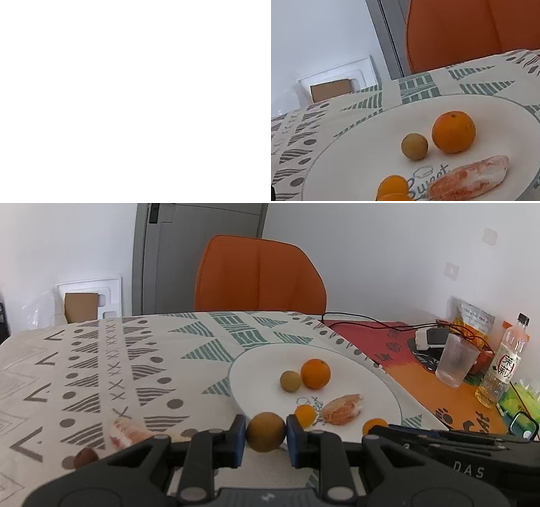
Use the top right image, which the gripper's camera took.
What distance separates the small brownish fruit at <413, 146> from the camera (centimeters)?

29.8 centimeters

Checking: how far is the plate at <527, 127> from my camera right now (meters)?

0.243 meters

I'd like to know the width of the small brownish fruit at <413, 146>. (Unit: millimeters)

26 millimeters

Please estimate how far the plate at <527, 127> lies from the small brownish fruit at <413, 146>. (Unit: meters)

0.108 meters

